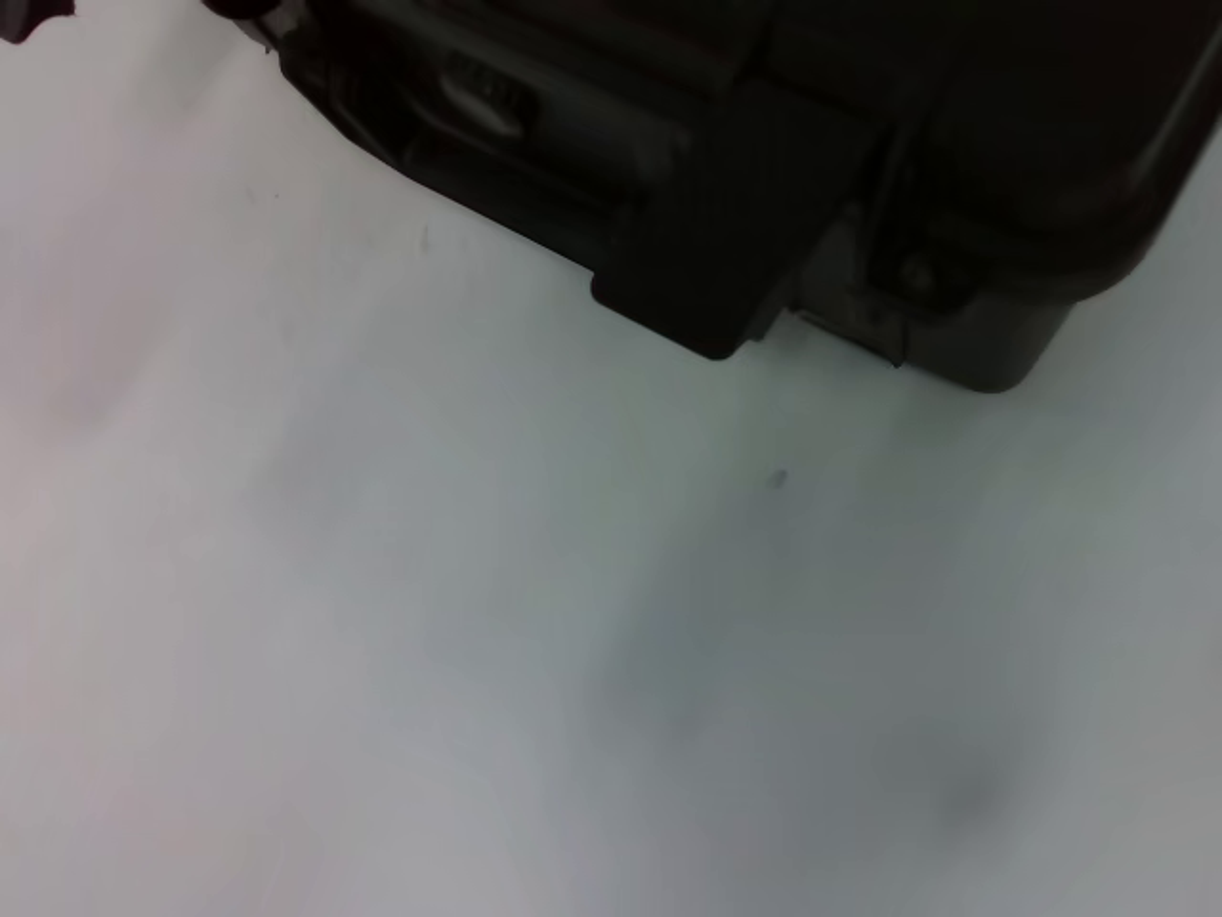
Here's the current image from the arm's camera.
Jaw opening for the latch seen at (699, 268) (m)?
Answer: 0.025 meters
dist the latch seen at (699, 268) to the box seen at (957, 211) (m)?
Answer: 0.047 meters
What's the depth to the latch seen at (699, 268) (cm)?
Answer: 17.5 centimeters
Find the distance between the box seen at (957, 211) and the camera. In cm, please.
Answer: 19.2 centimeters
